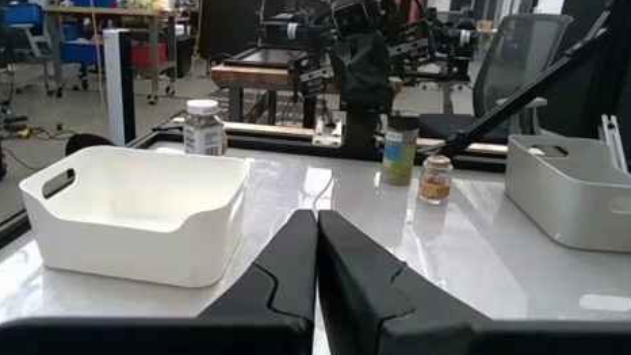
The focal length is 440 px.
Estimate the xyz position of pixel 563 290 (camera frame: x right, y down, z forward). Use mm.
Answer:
(232, 105, 435)

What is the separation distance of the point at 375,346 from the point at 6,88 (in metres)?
5.431

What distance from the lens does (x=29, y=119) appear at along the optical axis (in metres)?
3.631

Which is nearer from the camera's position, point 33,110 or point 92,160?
point 92,160

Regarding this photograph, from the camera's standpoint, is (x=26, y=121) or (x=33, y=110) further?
(x=33, y=110)

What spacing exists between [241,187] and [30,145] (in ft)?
11.479

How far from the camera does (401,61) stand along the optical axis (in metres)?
0.578

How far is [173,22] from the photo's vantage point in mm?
4151

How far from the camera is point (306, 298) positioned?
64 mm

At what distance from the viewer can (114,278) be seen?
0.387 meters

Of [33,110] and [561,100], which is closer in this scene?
[561,100]

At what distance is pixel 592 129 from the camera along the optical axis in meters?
0.700

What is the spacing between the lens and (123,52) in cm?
271.8

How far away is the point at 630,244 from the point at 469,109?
237.8cm

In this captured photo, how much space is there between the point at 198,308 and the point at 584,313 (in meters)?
0.332

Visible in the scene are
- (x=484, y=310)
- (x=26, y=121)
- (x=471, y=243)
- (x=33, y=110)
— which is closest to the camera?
(x=484, y=310)

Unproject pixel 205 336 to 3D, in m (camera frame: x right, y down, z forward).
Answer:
(-0.009, 0.012, 0.034)

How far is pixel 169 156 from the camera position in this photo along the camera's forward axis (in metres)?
0.473

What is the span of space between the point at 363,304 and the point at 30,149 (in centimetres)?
371.0

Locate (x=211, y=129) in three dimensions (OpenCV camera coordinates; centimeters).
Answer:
(-13.1, -6.1, 54.1)

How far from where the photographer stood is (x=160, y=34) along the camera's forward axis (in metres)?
4.404

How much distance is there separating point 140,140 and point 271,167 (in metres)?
0.246

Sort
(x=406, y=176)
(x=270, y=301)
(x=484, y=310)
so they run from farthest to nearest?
(x=406, y=176)
(x=484, y=310)
(x=270, y=301)
